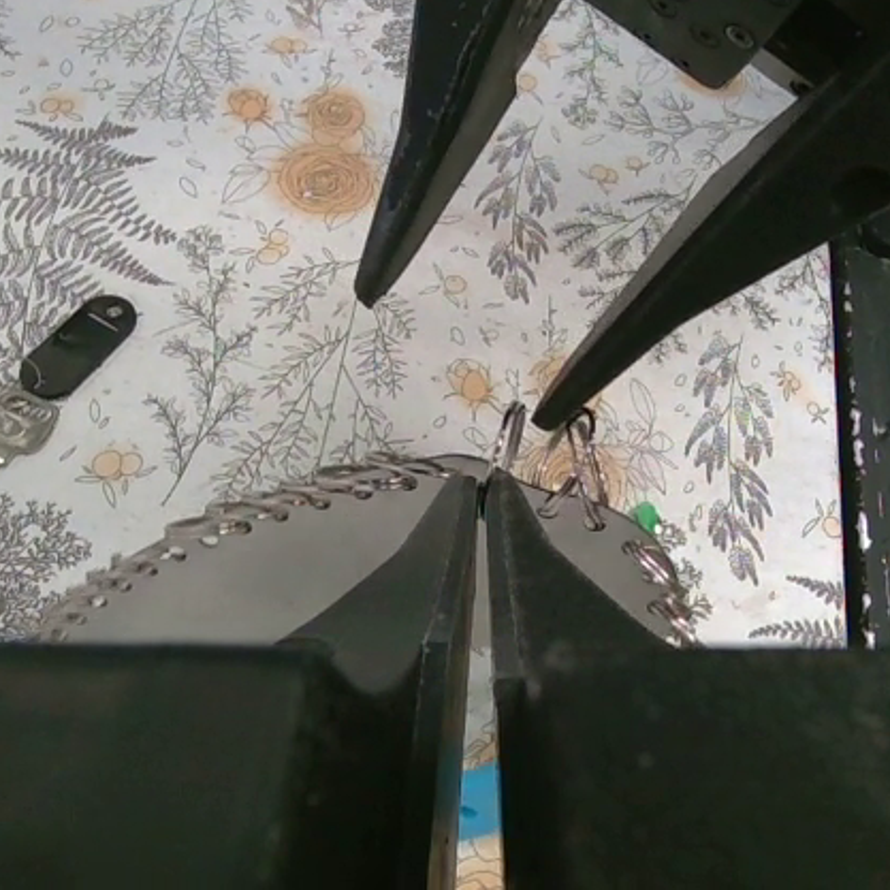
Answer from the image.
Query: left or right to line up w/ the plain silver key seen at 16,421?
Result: left
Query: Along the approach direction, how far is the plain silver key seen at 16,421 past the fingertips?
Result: 9.2 centimeters
